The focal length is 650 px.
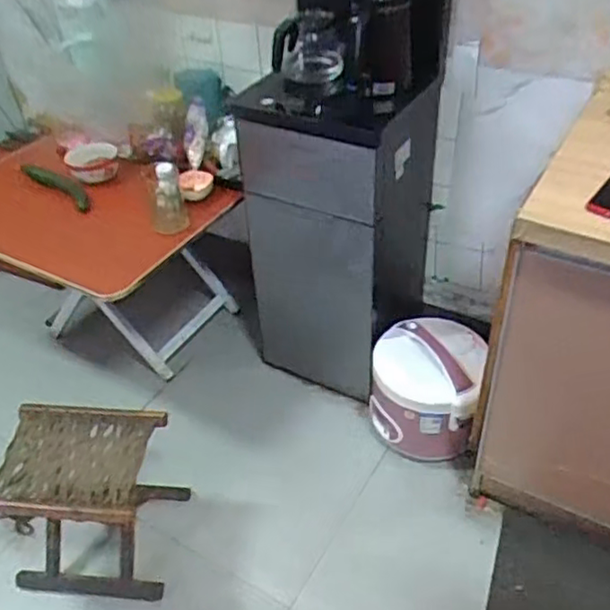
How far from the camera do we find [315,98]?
136.5 cm

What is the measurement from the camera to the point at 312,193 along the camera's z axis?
1257 millimetres

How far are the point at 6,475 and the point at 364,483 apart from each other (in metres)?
0.729

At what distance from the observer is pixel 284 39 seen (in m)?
1.233

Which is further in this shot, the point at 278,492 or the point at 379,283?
the point at 379,283

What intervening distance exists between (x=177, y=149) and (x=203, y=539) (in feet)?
2.904

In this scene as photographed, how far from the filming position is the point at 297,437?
60.06 inches

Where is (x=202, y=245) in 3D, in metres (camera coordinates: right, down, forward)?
(-0.275, -0.160, 1.751)

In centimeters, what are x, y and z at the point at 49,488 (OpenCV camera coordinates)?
(-46.0, 33.1, 117.8)

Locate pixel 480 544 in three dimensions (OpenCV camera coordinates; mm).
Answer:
(351, 478, 1308)

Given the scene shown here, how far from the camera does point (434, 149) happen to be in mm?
1420

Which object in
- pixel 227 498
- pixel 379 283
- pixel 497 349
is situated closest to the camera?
pixel 497 349

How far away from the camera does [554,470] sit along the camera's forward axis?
1241 millimetres

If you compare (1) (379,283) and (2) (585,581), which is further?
(1) (379,283)

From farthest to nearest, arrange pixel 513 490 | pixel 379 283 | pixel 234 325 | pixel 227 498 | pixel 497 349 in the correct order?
pixel 234 325 > pixel 379 283 > pixel 227 498 > pixel 513 490 > pixel 497 349

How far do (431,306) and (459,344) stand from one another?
0.310 metres

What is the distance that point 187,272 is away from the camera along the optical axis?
1824 mm

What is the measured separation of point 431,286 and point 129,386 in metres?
0.824

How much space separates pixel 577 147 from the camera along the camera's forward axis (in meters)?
1.028

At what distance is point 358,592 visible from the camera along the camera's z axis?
124.5 centimetres

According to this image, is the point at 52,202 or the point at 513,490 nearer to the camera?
the point at 513,490

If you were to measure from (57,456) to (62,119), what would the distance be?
120.4 cm

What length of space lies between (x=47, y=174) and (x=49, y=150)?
0.106 m
